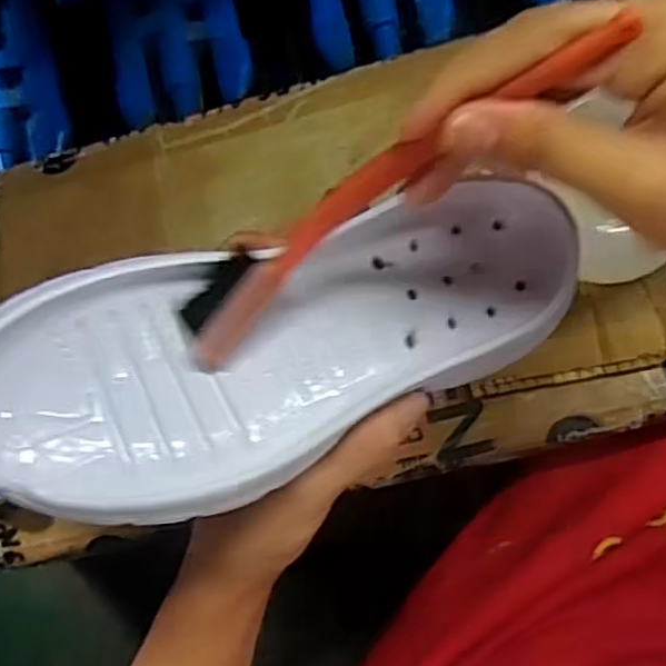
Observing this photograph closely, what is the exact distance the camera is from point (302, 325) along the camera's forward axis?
0.288 metres

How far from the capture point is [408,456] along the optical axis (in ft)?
1.462

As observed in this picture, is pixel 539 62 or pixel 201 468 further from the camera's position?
pixel 201 468

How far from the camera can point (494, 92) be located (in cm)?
22.2

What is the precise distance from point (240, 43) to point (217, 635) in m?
0.401

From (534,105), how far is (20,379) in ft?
0.578

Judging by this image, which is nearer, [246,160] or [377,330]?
[377,330]

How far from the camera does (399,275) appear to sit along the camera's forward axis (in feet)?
0.998

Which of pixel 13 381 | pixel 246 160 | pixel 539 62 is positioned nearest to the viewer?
pixel 539 62

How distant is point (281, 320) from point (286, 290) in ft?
0.036

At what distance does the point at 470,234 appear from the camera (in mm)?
317

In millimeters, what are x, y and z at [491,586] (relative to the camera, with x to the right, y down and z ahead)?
(95, 151, 437)

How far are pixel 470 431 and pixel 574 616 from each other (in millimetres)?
120

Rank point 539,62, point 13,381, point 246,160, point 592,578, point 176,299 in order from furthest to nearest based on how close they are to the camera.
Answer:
1. point 246,160
2. point 592,578
3. point 176,299
4. point 13,381
5. point 539,62

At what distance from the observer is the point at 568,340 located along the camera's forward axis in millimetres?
433

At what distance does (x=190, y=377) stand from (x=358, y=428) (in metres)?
0.063

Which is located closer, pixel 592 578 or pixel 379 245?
pixel 379 245

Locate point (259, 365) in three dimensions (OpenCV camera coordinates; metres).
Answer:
(-0.026, 0.013, 0.285)

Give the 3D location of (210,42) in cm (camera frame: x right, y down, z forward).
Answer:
(-8.0, -19.1, 55.6)

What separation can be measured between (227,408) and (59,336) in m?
0.060

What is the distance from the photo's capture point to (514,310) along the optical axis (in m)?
0.310

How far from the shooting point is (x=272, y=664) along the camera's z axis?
52.3 cm

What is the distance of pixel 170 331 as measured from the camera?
27.9 centimetres
